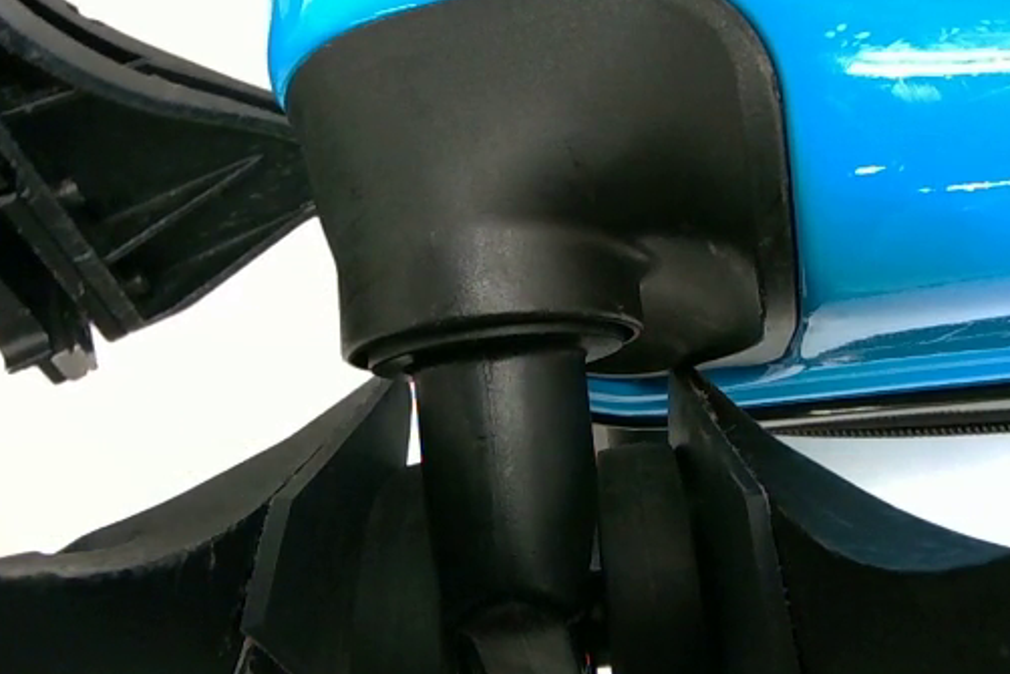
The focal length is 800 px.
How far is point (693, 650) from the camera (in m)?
0.105
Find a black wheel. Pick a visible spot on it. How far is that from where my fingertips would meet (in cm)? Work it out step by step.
Where the fingertips would meet: at (541, 386), depth ≈ 14.9 cm
Black wheel: at (660, 664), depth ≈ 10.6 cm
Forward = object depth - fingertip depth = 10.6 - 14.9 = -4.3 cm
Right of the fingertips ≈ 1.7 cm
Down from the fingertips ≈ 3.2 cm
Straight-line distance = √(forward² + right² + down²) = √((-4.3)² + 1.7² + 3.2²) = 5.6 cm
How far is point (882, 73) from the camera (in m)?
0.097
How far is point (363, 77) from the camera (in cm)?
10.9
